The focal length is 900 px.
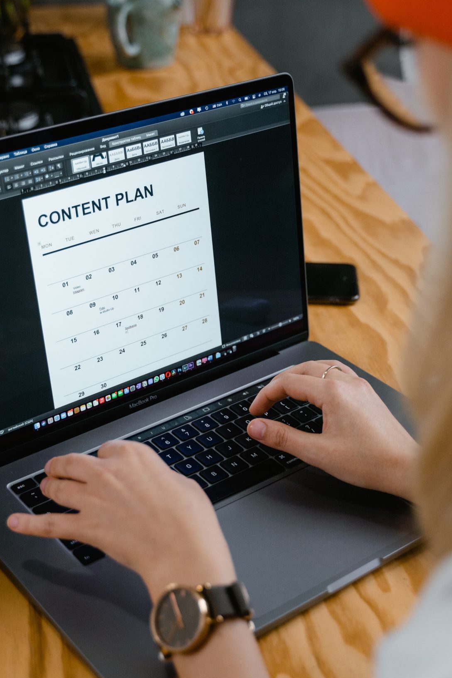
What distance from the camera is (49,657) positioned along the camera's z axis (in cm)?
61

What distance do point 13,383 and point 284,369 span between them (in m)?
0.27

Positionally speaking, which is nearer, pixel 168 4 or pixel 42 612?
pixel 42 612

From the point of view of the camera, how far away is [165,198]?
0.75m

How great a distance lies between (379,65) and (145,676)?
0.46 metres

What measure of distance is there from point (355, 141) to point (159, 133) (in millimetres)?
1089

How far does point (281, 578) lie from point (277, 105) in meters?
0.41

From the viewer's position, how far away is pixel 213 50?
1.71 metres

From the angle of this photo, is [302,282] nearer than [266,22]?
Yes

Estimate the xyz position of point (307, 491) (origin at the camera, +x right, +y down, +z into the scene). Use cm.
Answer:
(6, 12, 73)

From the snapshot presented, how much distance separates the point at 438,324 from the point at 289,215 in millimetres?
392

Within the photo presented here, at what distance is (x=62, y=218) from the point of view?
697mm

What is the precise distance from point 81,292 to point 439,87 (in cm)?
37

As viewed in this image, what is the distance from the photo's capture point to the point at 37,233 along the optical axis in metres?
0.69

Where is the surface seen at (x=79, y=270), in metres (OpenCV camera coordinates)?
(-0.12, -0.06, 0.72)

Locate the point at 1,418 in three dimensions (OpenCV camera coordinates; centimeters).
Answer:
(-18, 6, 72)

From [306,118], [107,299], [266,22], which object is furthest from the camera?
[266,22]

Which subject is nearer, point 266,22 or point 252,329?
point 252,329

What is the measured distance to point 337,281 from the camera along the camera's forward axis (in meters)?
1.04

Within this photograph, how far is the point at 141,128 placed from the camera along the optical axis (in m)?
0.72

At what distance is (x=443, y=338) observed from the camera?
475 mm

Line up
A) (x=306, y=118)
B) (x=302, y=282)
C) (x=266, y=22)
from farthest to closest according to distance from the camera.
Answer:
(x=266, y=22)
(x=306, y=118)
(x=302, y=282)

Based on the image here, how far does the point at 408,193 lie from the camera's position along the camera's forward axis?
1579 mm
